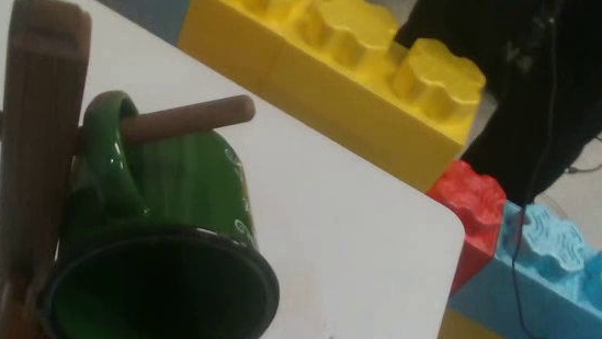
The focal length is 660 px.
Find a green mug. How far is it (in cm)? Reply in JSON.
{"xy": [161, 285], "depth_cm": 30.1}
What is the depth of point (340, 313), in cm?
57.6
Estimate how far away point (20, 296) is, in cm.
25.2
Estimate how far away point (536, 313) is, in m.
1.106
